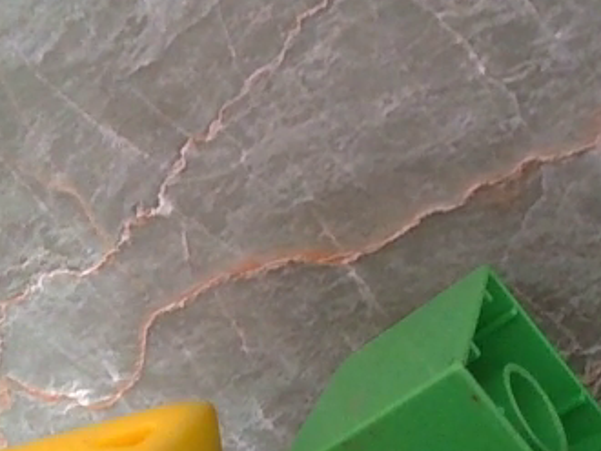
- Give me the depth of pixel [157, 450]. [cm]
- 8.6 cm
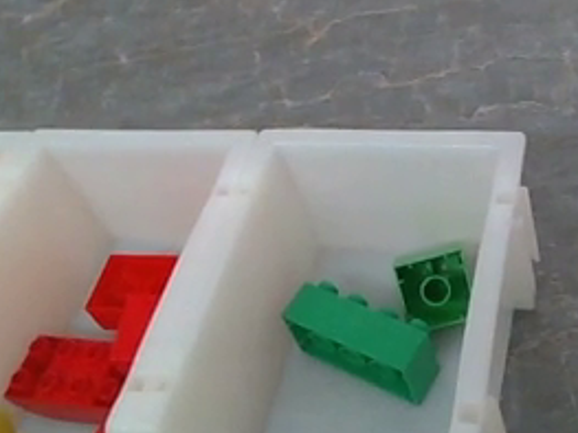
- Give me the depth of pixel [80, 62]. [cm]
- 61.8 cm
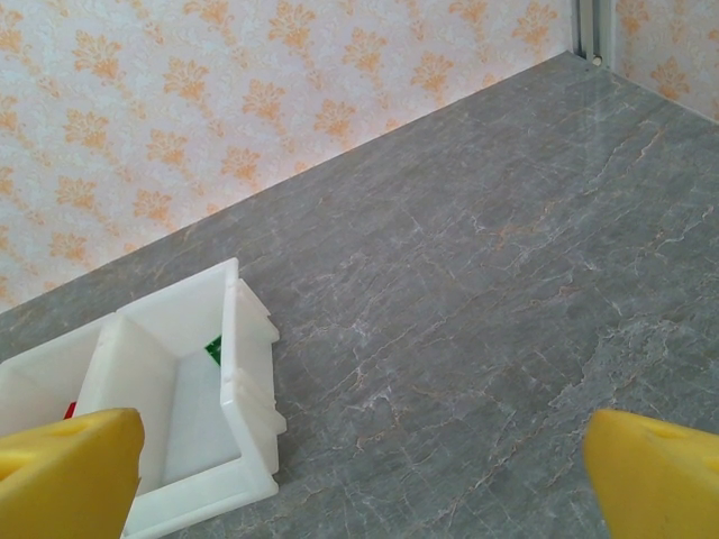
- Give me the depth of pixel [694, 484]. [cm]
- 6.5 cm
